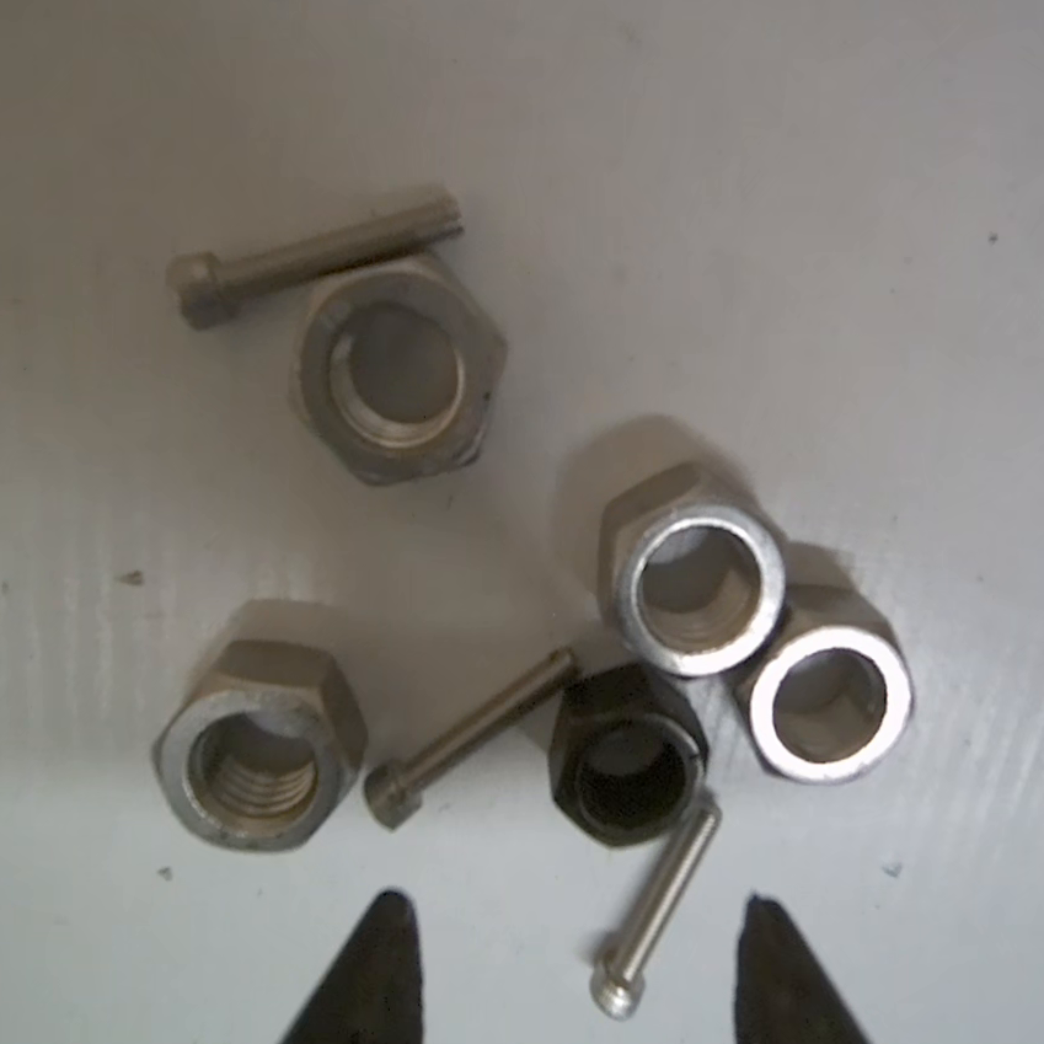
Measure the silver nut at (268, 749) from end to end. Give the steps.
Actual span: about 2.3 cm
Edges: (193, 690), (337, 802)
Apparent span = sqrt((337 - 193)^2 + (802 - 690)^2) = 182 px
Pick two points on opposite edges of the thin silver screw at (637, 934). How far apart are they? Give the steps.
Actual span: about 3.4 cm
Edges: (603, 1011), (696, 806)
Apparent span = sqrt((696 - 603)^2 + (1011 - 806)^2) = 225 px
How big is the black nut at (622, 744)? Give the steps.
Actual span: about 2.4 cm
Edges: (599, 672), (652, 839)
Apparent span = sqrt((652 - 599)^2 + (839 - 672)^2) = 175 px
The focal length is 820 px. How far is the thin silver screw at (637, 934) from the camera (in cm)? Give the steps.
Distance from the camera = focal length * actual span / apparent span = 820 * 3.4 / 225 = 12.4 cm
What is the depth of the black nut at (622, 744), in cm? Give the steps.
Distance from the camera = focal length * actual span / apparent span = 820 * 2.4 / 175 = 11.2 cm
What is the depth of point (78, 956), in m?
0.126
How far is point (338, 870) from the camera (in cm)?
12.6
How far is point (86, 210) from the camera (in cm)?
10.0
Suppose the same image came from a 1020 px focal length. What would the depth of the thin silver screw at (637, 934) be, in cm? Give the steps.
Distance from the camera = focal length * actual span / apparent span = 1020 * 3.4 / 225 = 15.4 cm
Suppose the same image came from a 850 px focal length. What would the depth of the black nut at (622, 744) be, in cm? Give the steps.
Distance from the camera = focal length * actual span / apparent span = 850 * 2.4 / 175 = 11.7 cm
